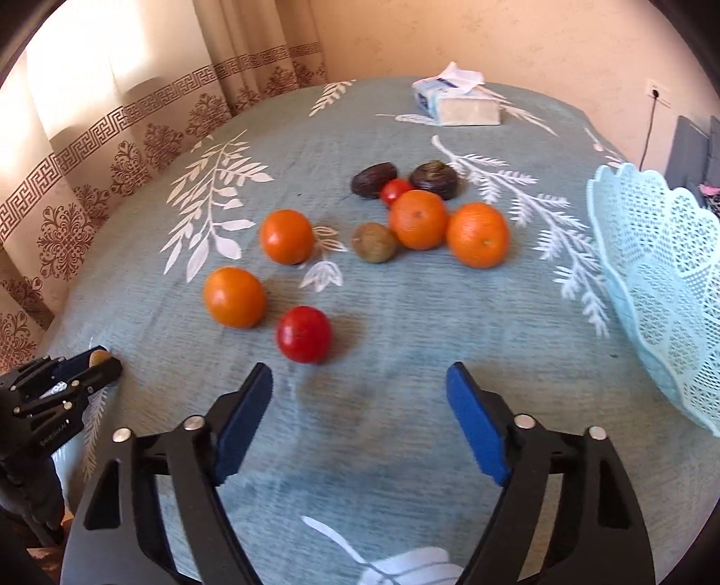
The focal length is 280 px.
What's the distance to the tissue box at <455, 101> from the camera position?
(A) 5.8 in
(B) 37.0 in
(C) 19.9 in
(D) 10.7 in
(D) 10.7 in
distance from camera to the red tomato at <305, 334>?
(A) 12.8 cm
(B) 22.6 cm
(A) 12.8 cm
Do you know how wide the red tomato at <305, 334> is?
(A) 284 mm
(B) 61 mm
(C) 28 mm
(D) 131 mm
(C) 28 mm
